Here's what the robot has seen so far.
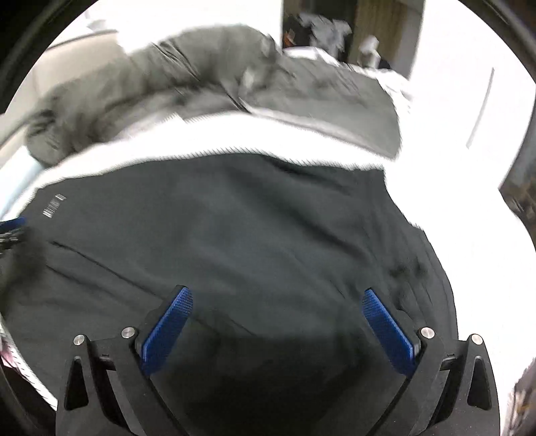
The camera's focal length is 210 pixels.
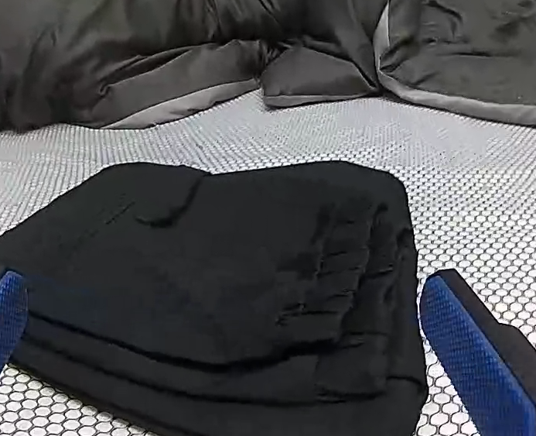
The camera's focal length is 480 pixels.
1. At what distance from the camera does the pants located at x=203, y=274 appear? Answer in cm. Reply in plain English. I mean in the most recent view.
I'd say 32.4 cm.
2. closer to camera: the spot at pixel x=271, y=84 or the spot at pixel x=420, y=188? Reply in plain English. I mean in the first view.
It's the spot at pixel x=420, y=188.
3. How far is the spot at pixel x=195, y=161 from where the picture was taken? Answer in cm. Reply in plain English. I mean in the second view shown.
Depth: 63.8 cm.
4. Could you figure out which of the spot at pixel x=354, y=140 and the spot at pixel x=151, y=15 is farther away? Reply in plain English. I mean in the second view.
The more distant is the spot at pixel x=151, y=15.
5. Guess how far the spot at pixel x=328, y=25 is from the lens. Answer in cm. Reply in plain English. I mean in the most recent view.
Depth: 86.4 cm.
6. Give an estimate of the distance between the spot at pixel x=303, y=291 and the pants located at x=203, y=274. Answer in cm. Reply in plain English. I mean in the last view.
That's roughly 7.0 cm.
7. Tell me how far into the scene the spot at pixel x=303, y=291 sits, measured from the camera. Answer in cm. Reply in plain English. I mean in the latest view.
Around 30.3 cm.
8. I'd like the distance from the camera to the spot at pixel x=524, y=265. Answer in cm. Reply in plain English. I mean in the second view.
Somewhere near 35.9 cm.
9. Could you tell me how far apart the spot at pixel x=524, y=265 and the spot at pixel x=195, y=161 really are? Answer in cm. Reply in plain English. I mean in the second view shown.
Roughly 43.8 cm in a straight line.
